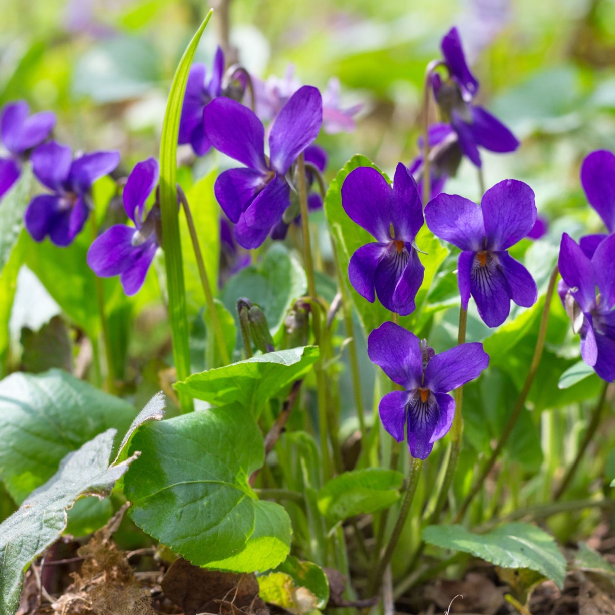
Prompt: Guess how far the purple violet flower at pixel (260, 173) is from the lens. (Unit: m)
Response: 0.144m or so.

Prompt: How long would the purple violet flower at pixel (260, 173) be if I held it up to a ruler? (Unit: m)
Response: close to 0.022m

